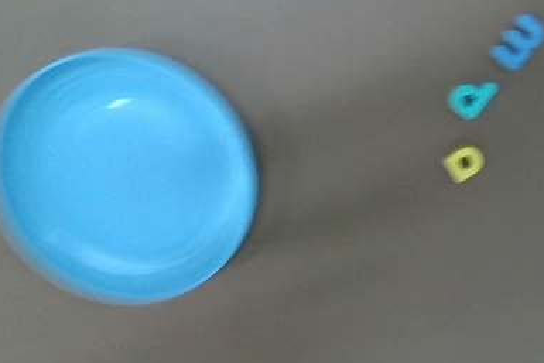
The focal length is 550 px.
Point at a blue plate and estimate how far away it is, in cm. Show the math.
Position in the image: (120, 167)
Edge pixels: (26, 80), (216, 270)
Size in the image = √((216 - 26)² + (270 - 80)²) = 269 px
Actual size ≈ 19.7 cm
Depth = focal length × actual size / size in the image = 550 × 19.7 / 269 = 40.3 cm
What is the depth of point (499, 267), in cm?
47.2
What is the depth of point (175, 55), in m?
0.408
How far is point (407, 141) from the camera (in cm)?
43.4
